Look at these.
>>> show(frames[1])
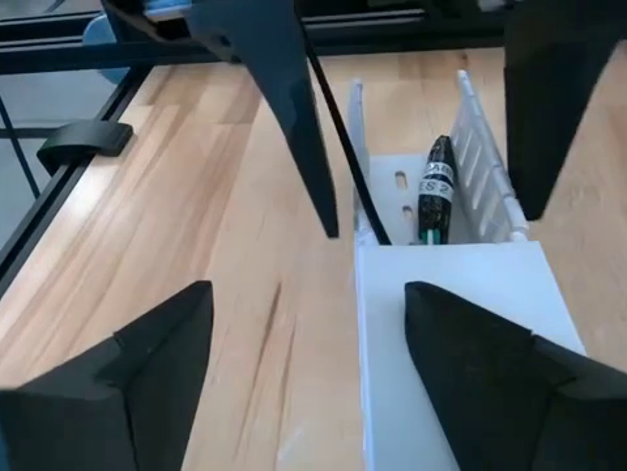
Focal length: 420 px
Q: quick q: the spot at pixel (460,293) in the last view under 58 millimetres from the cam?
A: no
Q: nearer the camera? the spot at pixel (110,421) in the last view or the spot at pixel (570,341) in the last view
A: the spot at pixel (110,421) in the last view
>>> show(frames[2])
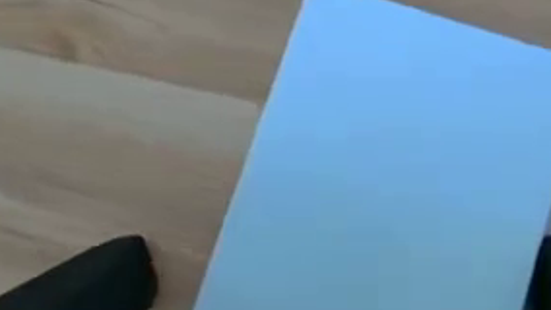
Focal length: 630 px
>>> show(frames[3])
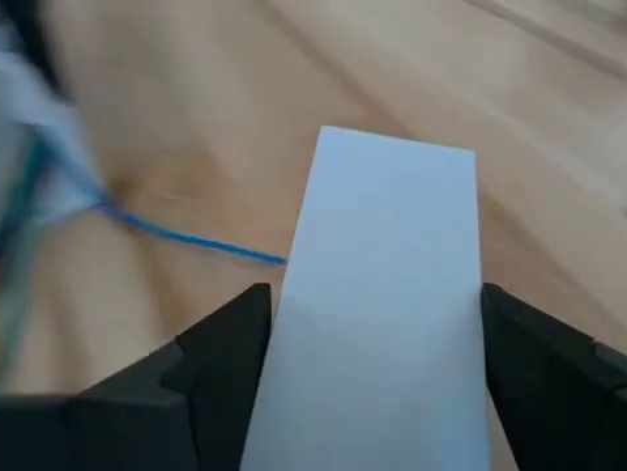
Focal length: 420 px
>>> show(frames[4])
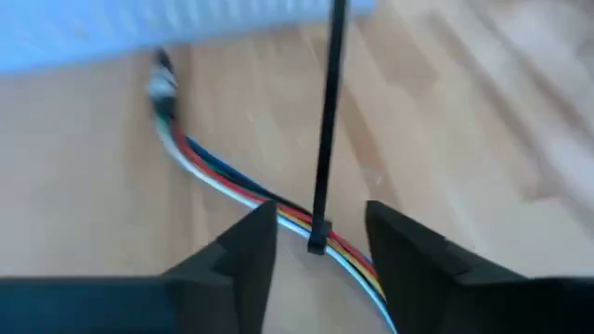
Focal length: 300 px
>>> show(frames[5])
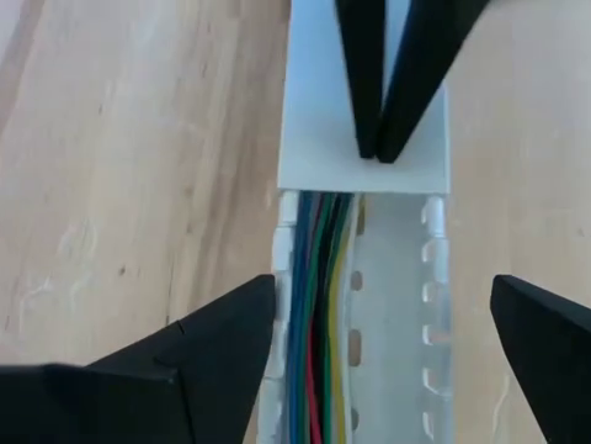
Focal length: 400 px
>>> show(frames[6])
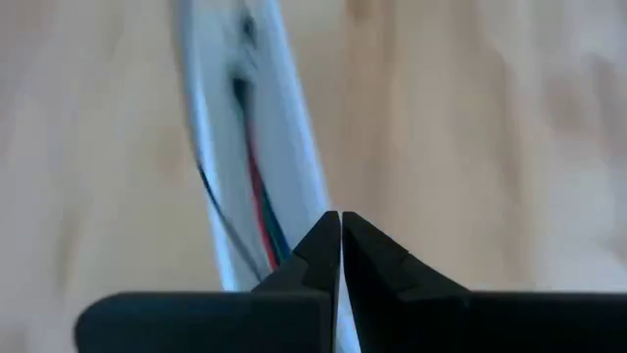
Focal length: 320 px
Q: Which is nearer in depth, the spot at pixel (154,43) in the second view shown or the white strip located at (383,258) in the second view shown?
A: the white strip located at (383,258) in the second view shown
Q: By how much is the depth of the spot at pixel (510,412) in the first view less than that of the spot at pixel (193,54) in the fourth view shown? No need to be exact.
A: 141 millimetres
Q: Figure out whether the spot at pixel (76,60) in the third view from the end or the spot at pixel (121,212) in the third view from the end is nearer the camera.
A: the spot at pixel (121,212) in the third view from the end
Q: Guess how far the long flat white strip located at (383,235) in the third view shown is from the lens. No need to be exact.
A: 103 millimetres
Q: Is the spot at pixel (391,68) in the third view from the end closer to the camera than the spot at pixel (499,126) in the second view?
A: no
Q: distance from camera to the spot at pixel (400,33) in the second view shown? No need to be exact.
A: 102 millimetres
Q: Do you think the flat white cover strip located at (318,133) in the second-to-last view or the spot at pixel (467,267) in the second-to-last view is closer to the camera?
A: the flat white cover strip located at (318,133) in the second-to-last view
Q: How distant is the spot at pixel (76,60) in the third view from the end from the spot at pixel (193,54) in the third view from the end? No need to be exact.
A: 73 millimetres
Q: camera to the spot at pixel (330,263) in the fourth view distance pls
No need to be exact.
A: 144 millimetres
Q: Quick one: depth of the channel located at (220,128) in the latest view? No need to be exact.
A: 189 millimetres
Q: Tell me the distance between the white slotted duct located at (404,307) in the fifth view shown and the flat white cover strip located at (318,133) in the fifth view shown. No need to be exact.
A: 74 millimetres
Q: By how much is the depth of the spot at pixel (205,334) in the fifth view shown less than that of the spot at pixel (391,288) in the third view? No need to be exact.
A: 26 millimetres
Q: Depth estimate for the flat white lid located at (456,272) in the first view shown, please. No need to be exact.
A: 113 millimetres
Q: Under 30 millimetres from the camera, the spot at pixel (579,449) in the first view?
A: no
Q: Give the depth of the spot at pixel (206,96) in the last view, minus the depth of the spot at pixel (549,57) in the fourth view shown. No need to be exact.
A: -58 millimetres
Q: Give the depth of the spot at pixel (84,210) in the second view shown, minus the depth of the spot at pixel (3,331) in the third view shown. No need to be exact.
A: -30 millimetres
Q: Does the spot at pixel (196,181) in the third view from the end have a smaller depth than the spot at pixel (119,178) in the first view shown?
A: yes
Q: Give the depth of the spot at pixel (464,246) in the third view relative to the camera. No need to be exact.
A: 103 millimetres
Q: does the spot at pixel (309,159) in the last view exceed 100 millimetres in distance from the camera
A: yes
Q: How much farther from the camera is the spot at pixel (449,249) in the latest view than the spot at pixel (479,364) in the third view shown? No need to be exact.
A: 109 millimetres
